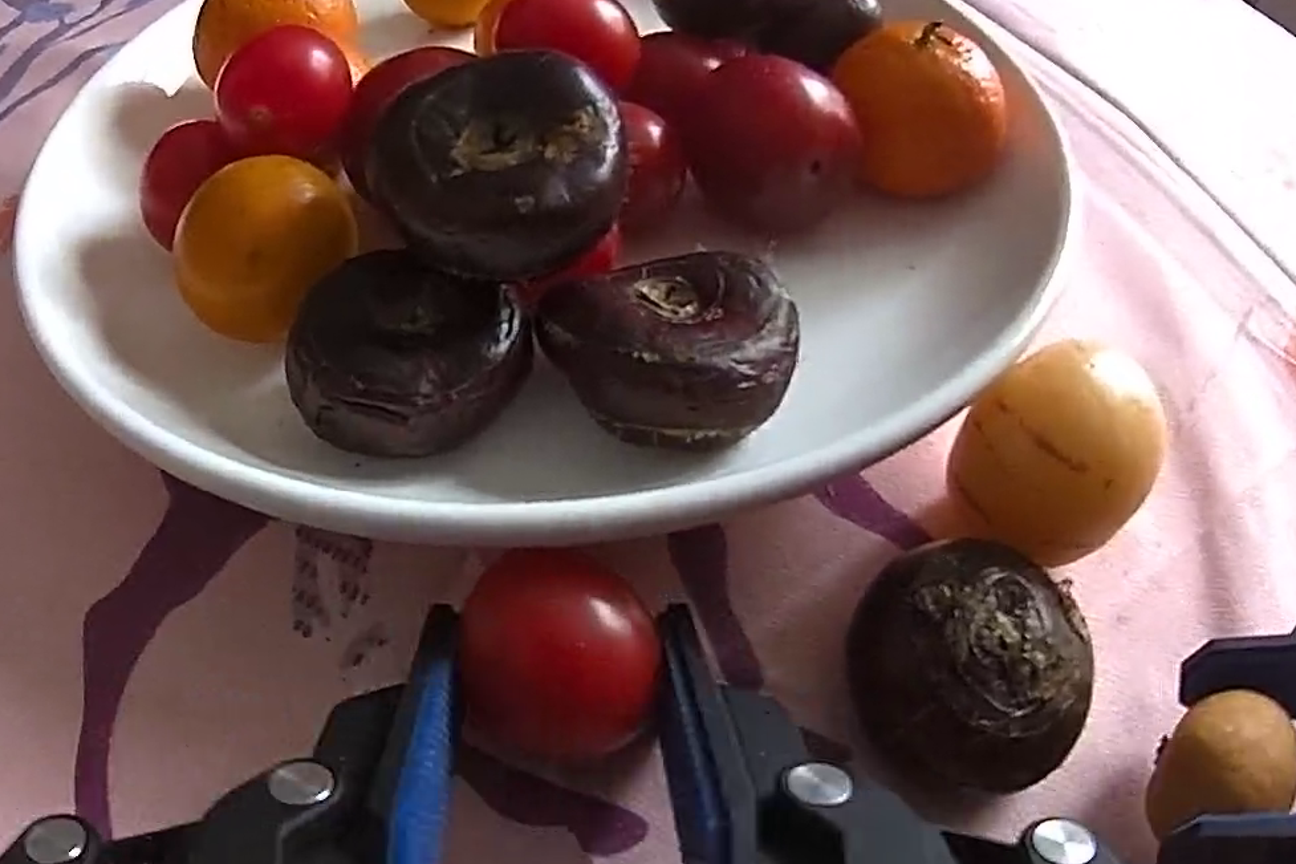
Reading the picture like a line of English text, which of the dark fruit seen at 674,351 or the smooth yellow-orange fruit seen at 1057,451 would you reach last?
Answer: the smooth yellow-orange fruit
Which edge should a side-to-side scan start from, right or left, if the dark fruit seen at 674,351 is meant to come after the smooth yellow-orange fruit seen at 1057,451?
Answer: right
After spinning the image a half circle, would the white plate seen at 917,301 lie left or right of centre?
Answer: left
